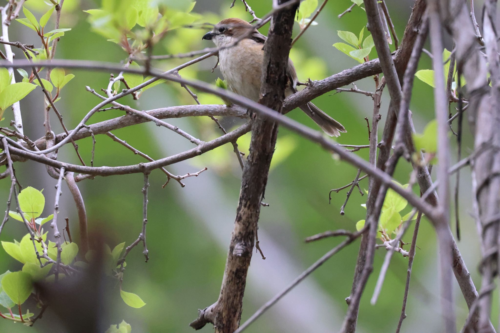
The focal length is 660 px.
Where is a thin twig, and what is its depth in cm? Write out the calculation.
Location: (55, 223)
Edges: (56, 281), (62, 166)
Size in the image = √((62 - 56)² + (281 - 166)²) = 115 px
Actual size ≈ 13.1 cm
Depth = focal length × actual size / size in the image = 660 × 13.1 / 115 = 75.2 cm
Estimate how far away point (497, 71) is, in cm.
59.2
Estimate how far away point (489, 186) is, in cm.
57.1
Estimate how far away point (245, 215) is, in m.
0.76
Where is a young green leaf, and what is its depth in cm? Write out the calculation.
Location: (427, 138)
Edges: (418, 151), (435, 119)
Size in the image = √((435 - 418)² + (151 - 119)²) = 36 px
Actual size ≈ 3.3 cm
Depth = focal length × actual size / size in the image = 660 × 3.3 / 36 = 60.5 cm
